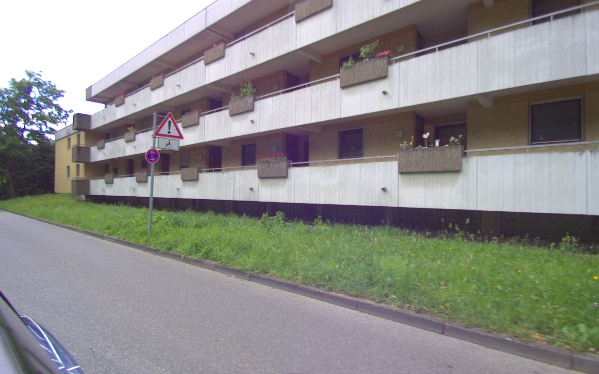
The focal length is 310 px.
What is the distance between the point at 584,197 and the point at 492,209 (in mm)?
1596

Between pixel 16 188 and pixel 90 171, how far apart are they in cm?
2059

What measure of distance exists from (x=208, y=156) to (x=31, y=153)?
37275mm

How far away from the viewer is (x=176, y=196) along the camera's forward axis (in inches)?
660

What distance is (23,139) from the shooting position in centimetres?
3642

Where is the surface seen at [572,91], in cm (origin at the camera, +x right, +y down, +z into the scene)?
(660, -220, 741)

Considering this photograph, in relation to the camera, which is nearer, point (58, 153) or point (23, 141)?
point (58, 153)

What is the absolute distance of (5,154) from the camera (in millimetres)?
37551

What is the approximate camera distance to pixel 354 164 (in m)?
9.53

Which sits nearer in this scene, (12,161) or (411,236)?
(411,236)

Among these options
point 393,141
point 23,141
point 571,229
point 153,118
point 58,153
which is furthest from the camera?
point 23,141

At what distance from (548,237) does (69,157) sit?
36.9m

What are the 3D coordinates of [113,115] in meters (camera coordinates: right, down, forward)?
(-13.61, -5.13, 23.29)

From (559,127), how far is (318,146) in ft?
23.9

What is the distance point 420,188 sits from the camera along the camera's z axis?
823 cm

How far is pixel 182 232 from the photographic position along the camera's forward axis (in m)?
8.48

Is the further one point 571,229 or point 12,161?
point 12,161

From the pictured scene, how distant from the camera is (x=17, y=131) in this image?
3632cm

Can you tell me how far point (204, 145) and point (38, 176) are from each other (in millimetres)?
30861

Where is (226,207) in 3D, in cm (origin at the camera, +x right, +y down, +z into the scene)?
(-359, 108, 1627)

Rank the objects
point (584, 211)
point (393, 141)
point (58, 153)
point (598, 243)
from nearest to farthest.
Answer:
point (584, 211)
point (598, 243)
point (393, 141)
point (58, 153)

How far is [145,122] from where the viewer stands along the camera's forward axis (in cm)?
2313

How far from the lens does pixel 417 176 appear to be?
830 centimetres
